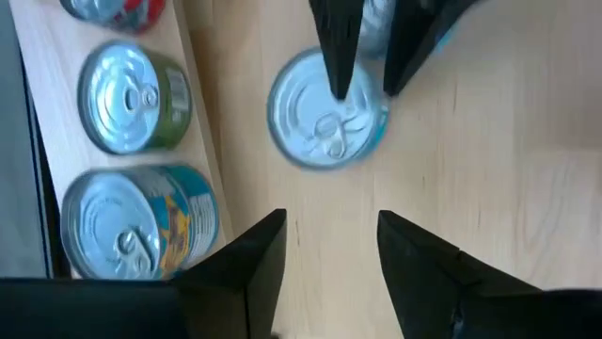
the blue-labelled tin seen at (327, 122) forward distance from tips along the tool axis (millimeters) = 106
